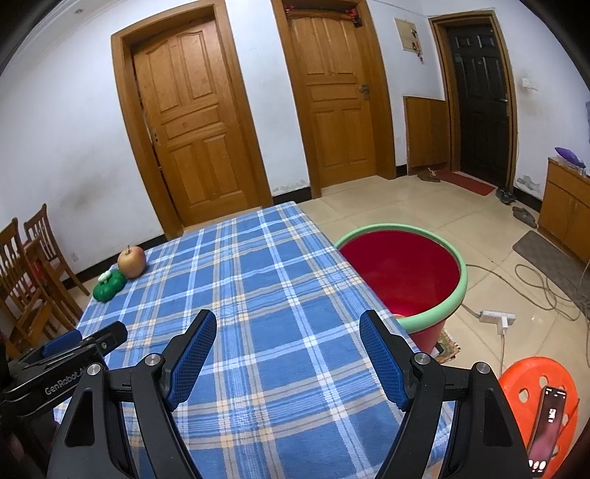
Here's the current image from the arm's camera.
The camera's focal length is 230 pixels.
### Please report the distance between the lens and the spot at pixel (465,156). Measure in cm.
197.1 cm.

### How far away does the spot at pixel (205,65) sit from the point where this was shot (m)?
Close to 1.329 m.

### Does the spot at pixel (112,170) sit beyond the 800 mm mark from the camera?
Yes

